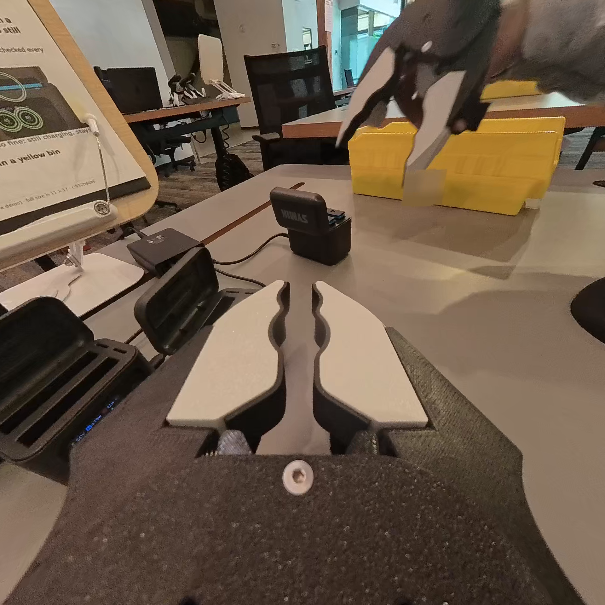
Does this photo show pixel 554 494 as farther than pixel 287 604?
Yes

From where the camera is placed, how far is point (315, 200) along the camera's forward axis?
0.25 m

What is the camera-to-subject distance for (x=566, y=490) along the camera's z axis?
133mm

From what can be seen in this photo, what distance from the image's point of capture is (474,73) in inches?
8.21

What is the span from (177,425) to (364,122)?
352 millimetres

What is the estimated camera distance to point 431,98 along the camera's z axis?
0.23 meters

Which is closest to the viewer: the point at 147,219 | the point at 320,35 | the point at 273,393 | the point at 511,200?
the point at 273,393

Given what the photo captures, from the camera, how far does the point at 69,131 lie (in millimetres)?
235

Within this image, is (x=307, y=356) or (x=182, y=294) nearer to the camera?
(x=182, y=294)

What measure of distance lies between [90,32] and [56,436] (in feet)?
17.36

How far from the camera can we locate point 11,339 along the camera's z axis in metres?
0.15

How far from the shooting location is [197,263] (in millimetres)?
188

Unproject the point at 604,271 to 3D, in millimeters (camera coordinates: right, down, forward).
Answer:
(304, -31, 255)

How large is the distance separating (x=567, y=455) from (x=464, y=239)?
257 mm

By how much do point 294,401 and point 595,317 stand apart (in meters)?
0.25

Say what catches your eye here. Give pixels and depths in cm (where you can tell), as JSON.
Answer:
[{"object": "black power hub", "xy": [164, 243], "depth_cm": 35.6}, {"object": "black charger", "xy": [314, 235], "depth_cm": 29.8}, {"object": "stand", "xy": [137, 140]}]

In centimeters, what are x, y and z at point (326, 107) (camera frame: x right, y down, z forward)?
(13.3, -109.1, 142.3)

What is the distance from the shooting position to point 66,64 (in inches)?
9.27
